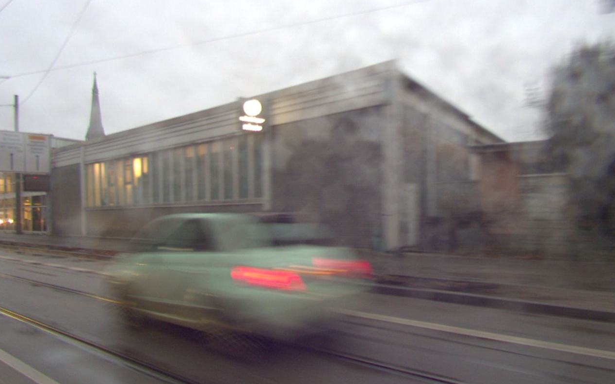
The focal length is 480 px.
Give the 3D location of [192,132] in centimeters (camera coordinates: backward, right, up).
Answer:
(-2304, -531, 269)

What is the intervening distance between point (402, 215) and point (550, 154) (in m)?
5.52

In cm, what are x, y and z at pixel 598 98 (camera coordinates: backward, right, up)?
(-1157, 718, 226)

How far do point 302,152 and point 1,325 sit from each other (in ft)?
84.8

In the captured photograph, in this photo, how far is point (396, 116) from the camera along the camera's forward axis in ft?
49.3

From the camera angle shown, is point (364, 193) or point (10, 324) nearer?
point (364, 193)

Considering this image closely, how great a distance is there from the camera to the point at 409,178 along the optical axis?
16117 mm

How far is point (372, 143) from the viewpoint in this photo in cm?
1557

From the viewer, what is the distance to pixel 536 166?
638 inches

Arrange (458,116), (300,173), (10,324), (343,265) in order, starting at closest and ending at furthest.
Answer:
(343,265) < (300,173) < (458,116) < (10,324)

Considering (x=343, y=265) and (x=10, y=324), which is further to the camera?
(x=10, y=324)

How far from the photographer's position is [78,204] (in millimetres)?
32197

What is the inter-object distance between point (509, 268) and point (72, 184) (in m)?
29.8

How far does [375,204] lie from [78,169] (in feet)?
78.1

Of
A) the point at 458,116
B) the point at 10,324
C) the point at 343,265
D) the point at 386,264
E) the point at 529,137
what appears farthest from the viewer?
the point at 10,324

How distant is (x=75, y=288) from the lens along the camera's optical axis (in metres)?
10.5

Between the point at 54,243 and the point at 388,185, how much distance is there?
21880mm

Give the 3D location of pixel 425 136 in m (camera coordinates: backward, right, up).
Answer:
(-17.56, 4.33, 1.96)

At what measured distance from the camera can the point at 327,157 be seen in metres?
17.0

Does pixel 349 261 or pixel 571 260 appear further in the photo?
pixel 571 260

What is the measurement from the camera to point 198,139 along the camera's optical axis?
74.4 feet

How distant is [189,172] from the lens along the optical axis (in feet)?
77.0

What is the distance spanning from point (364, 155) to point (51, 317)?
27979mm
